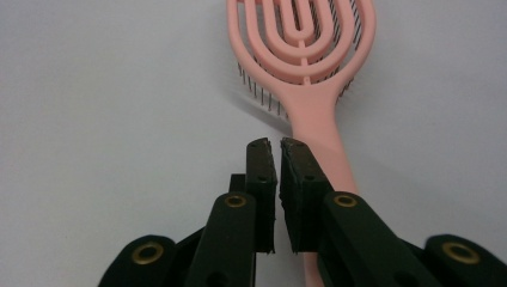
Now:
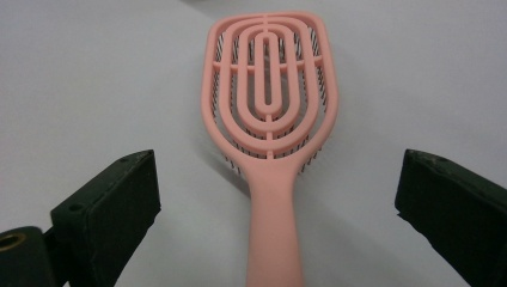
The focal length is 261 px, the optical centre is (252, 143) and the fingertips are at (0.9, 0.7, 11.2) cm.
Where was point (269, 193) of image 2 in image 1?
[310, 116]
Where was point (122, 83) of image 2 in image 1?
[137, 43]
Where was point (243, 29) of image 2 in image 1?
out of view
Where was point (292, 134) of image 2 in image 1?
[328, 58]
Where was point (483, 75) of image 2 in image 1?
out of view
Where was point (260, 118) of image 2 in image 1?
[292, 45]
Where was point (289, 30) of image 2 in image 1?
out of view
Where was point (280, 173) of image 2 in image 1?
[319, 97]
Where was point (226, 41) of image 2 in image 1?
out of view
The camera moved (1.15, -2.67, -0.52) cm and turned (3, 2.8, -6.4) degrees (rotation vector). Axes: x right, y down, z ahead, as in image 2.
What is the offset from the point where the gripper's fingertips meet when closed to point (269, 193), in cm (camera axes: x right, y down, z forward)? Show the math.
Same point in image 1: (310, 116)
Lens distortion: small
With the camera's turn undone = (310, 116) rotated by (-3, -2.8, 6.4) degrees = (298, 136)
Shift in y = 136 - 193 = -57 px
Pixels from centre = 136 - 143 = -7 px
Depth = (focal length * move down - pixels from centre * move ahead) / shift = (261 * (-2.67) - (-7) * (-0.52)) / (-57) = (-696.87 - 3.64) / (-57) = -700.51 / (-57) = 12.3 cm
Right of the camera = (x - centre x) * depth / focal length = (269 - 252) * 12.3 / 261 = 0.8 cm
Down from the camera = (y - centre y) * depth / focal length = (193 - 143) * 12.3 / 261 = 2.4 cm
Offset = (right, down, depth) - fingertips = (0.8, 2.4, 12.3) - (0.9, 0.7, 11.2) = (-0.1, 1.7, 1.1) cm
If I closed now, would that point be between the fingertips? no
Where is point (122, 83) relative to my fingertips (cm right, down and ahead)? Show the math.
Same point in image 1: (137, 43)
Lens distortion: small
With the camera's turn undone = (137, 43) rotated by (-3, -2.8, 6.4) degrees = (135, 44)
Shift in y = 44 - 83 = -39 px
Pixels from centre = 44 - 143 = -99 px
Depth = (focal length * move down - pixels from centre * move ahead) / shift = (261 * (-2.67) - (-99) * (-0.52)) / (-39) = (-696.87 - 51.48) / (-39) = -748.35 / (-39) = 19.2 cm
Right of the camera ~ -9.7 cm
Down from the camera ~ -4.5 cm
Offset = (right, down, depth) - fingertips = (-9.7, -4.5, 19.2) - (0.9, 0.7, 11.2) = (-10.6, -5.2, 8.0) cm
If I closed now, would that point be between the fingertips? no
